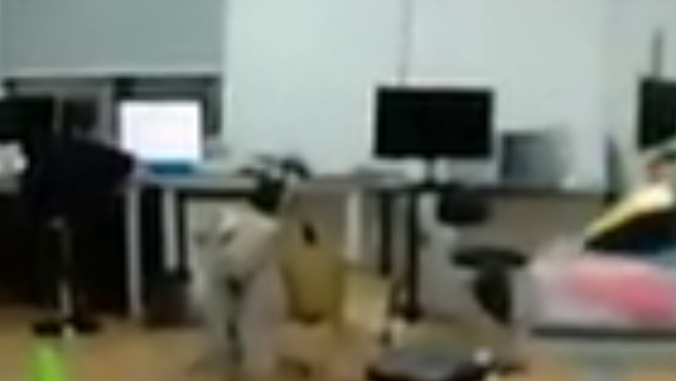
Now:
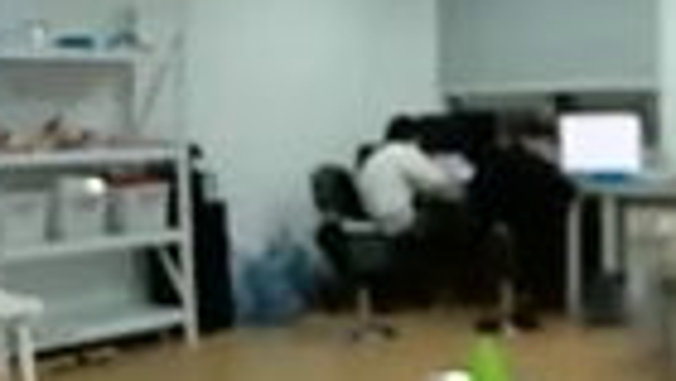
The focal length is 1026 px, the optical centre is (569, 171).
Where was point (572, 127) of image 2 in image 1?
[131, 114]
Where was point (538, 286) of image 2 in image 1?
[96, 286]
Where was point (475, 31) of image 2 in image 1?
[35, 9]
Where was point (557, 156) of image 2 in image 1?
[117, 145]
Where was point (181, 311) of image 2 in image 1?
out of view
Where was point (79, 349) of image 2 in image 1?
out of view
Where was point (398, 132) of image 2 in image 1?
out of view
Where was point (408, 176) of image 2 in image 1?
out of view
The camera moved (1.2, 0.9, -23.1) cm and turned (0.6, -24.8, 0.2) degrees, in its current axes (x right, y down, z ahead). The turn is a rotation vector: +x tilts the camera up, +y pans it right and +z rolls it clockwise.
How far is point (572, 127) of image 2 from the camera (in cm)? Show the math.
Same point in image 1: (131, 114)
Lens distortion: too large to triangulate
Estimated depth ≈ 549.1 cm
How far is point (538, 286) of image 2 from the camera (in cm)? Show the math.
Same point in image 1: (96, 286)
Lens distortion: too large to triangulate
Estimated depth ≈ 558.9 cm
